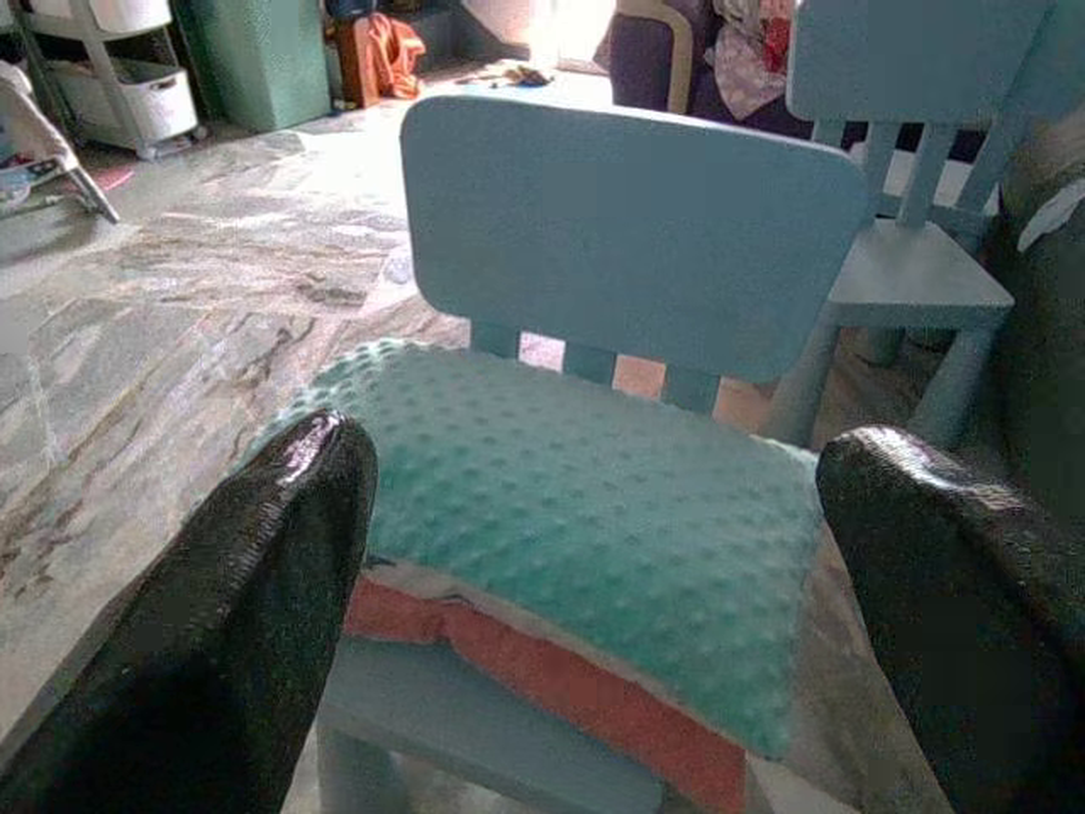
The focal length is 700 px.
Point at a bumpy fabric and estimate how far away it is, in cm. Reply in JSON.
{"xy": [653, 529], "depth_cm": 45.1}
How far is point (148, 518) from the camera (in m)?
1.08
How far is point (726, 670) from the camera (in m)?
0.41
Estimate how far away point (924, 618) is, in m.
0.08
